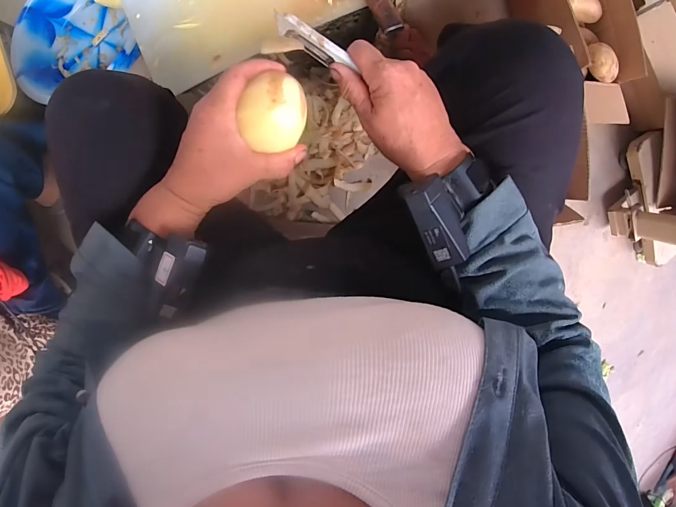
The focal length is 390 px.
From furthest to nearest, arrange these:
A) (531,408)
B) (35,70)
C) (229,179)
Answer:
(35,70), (229,179), (531,408)

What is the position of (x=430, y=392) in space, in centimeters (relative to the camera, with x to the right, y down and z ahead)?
(4.9, 7.0, 18.3)

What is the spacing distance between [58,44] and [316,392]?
998 millimetres

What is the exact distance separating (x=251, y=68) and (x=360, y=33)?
467 millimetres

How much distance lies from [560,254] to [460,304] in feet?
2.276

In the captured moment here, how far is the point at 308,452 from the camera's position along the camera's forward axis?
16.4 centimetres

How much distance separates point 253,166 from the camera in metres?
0.293

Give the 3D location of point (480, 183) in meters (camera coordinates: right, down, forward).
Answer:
(0.113, -0.052, 0.285)

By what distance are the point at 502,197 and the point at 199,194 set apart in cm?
24.1

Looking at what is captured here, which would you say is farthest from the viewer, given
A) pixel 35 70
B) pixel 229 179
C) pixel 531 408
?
pixel 35 70

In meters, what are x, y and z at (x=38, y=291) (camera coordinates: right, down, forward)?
(-0.507, 0.077, 0.516)

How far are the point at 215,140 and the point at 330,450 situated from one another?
0.232 metres

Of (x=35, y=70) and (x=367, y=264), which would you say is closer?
(x=367, y=264)

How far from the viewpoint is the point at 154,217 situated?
0.929 ft

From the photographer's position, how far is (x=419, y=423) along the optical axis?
0.561 ft

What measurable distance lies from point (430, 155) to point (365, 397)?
0.191 meters

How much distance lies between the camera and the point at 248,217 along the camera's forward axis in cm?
39.2

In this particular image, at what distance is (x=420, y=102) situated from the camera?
0.283 m

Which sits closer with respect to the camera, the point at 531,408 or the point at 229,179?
the point at 531,408

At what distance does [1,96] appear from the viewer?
43.1cm

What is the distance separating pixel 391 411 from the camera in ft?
0.576

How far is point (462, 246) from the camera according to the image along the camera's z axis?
279mm
